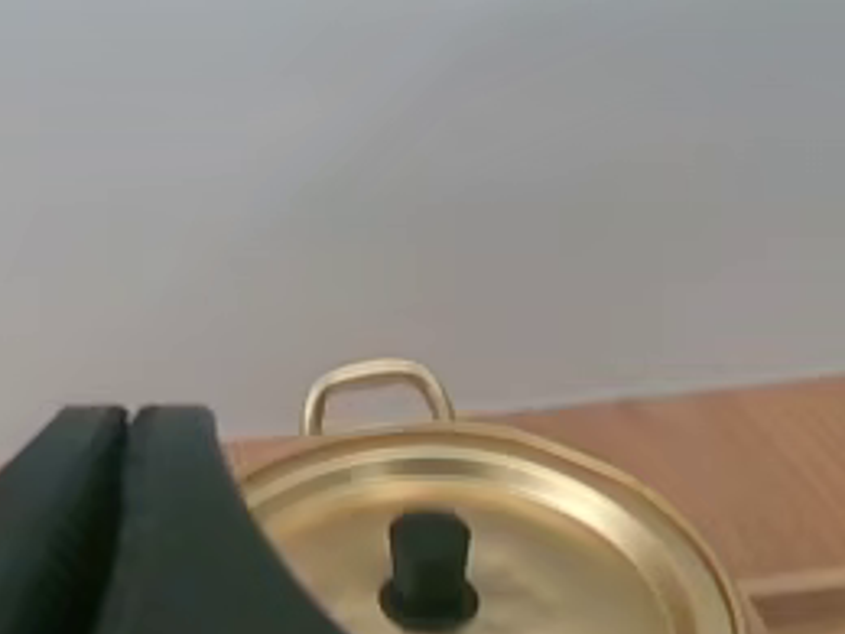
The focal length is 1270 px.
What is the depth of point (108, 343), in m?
0.547
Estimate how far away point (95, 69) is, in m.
0.500
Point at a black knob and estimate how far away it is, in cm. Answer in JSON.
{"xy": [430, 596], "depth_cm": 34.7}
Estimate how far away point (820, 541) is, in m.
0.479
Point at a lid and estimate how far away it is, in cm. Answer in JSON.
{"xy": [511, 573], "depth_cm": 36.6}
